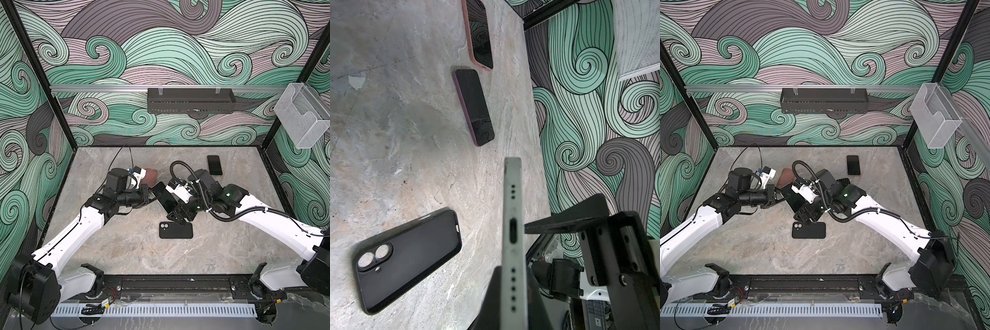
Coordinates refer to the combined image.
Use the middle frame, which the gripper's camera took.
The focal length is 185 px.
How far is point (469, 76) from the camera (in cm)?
38.8
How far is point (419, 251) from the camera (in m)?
0.273
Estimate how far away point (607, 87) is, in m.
0.636
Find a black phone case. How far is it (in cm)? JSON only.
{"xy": [409, 260], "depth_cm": 26.0}
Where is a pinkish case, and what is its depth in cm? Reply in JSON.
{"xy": [478, 34], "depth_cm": 42.7}
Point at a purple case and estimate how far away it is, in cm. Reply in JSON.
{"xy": [474, 107], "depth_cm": 39.5}
